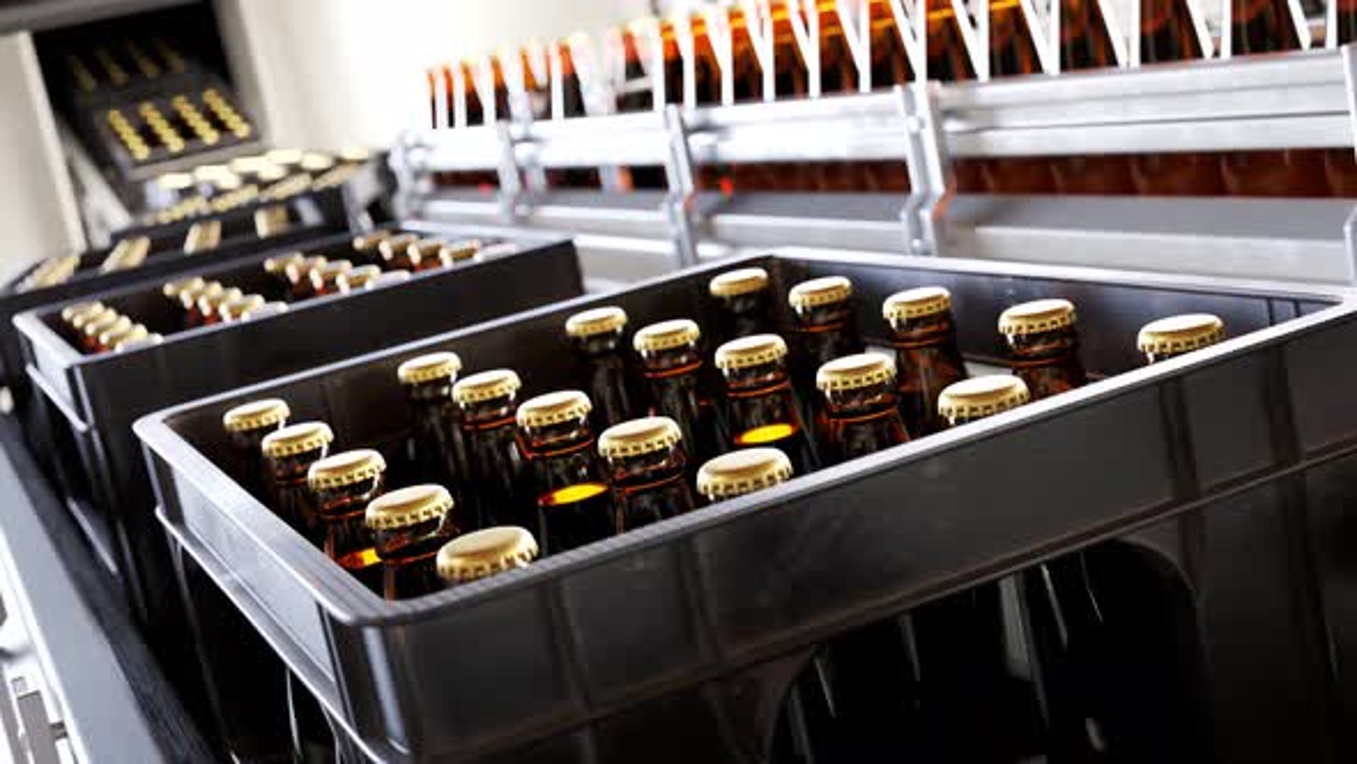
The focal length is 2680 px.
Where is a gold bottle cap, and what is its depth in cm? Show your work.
Location: (486, 553)
Edge pixels: (438, 567), (537, 541)
Size in pixels = sqrt((537 - 438)^2 + (567 - 541)^2) = 102 px
True size ≈ 3.1 cm
Depth = focal length * true size / size in pixels = 2680 * 3.1 / 102 = 81.5 cm
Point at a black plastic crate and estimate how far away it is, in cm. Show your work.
Location: (235, 362)
Edge pixels: (56, 459), (566, 242)
Size in pixels = sqrt((566 - 56)^2 + (459 - 242)^2) = 554 px
True size ≈ 29.1 cm
Depth = focal length * true size / size in pixels = 2680 * 29.1 / 554 = 140.8 cm
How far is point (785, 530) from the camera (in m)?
0.772
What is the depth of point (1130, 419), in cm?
80.3
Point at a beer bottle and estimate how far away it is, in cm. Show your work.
Location: (564, 470)
Edge pixels: (548, 394), (578, 546)
Size in pixels = sqrt((578 - 548)^2 + (546 - 394)^2) = 155 px
True size ≈ 5.5 cm
Depth = focal length * true size / size in pixels = 2680 * 5.5 / 155 = 95.1 cm
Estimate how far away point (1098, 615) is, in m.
0.861
